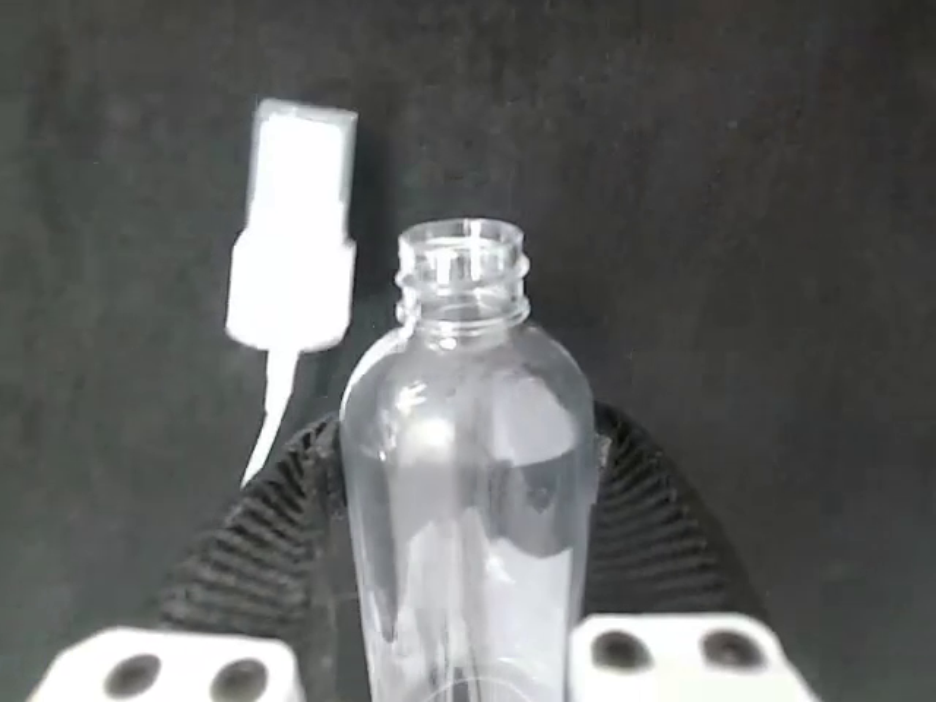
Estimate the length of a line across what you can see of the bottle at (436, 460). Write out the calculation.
Real size ≈ 4.4 cm
Edge pixels: (342, 460), (595, 460)
Size in pixels = 595 - 342 = 253 px
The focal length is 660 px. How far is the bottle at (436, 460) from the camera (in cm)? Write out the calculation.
Distance from the camera = focal length × real size / size in pixels = 660 × 4.4 / 253 = 11.5 cm
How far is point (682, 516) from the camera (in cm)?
9.8
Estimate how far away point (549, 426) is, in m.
0.11
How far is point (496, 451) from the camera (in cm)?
10.8
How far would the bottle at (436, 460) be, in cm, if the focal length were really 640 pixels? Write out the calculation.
Distance from the camera = focal length × real size / size in pixels = 640 × 4.4 / 253 = 11.1 cm
